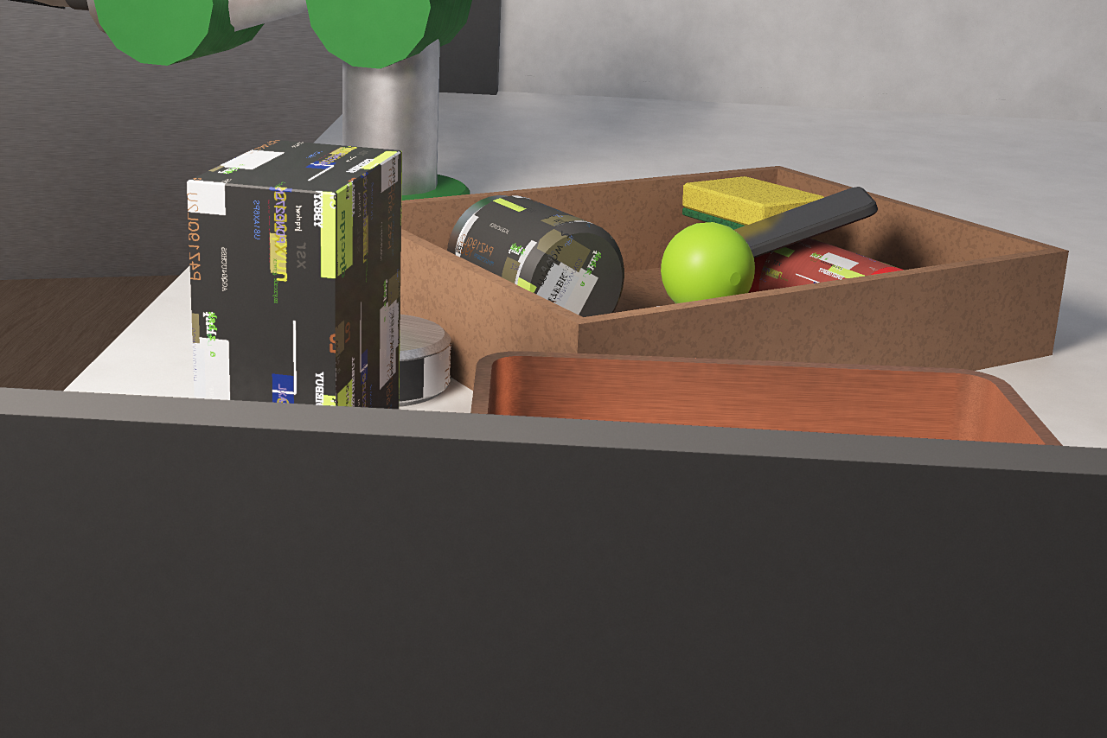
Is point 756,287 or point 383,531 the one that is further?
point 756,287

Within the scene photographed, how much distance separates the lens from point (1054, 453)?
0.418 meters

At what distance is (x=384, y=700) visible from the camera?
1.425 ft

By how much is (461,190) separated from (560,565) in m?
0.919

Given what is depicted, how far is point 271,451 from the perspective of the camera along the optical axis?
41.1 centimetres

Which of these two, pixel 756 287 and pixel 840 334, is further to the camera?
pixel 756 287

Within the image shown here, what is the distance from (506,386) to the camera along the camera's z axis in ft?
2.598

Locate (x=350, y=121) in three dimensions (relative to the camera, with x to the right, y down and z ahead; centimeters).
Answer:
(-16.9, -20.7, 127.4)

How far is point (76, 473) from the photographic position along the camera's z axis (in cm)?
41.5

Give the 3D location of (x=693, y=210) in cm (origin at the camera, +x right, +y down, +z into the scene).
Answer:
(10.8, -12.2, 117.6)

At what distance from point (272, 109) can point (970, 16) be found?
8.823ft

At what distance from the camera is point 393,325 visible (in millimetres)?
730

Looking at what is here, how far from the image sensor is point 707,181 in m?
1.189

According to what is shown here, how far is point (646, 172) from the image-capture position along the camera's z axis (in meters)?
1.593

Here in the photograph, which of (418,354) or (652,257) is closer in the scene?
(418,354)

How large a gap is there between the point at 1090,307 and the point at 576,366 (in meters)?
0.562

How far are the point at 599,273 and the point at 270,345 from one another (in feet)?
1.292
